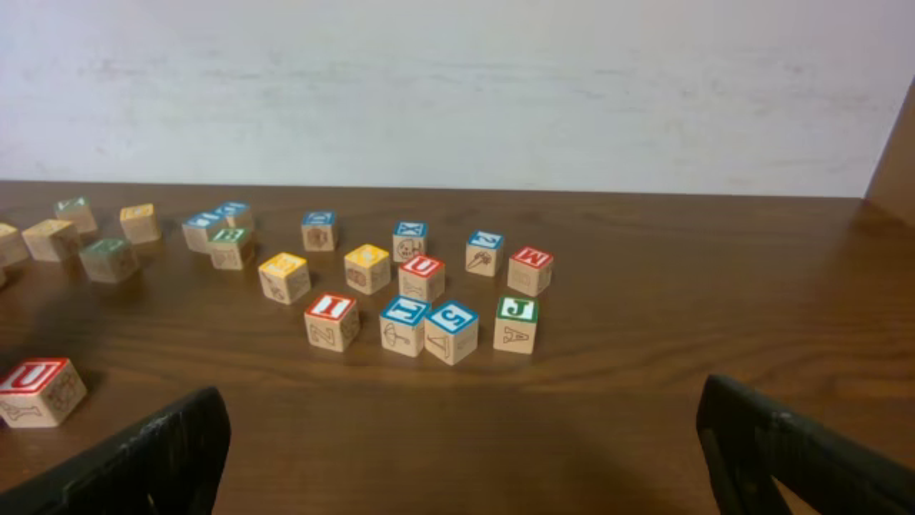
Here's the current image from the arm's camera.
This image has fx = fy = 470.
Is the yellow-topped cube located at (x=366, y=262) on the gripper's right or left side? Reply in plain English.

For the yellow-topped cube located at (x=366, y=262), it's left.

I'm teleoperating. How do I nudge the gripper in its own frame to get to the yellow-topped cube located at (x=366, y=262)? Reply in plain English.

You'd move 0.076 meters left, 0.100 meters down and 0.289 meters forward.

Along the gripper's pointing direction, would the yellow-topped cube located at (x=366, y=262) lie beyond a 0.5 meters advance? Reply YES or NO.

NO

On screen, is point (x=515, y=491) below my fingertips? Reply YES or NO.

YES.

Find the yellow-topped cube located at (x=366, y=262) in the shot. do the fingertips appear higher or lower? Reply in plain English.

The fingertips are lower in the shot.

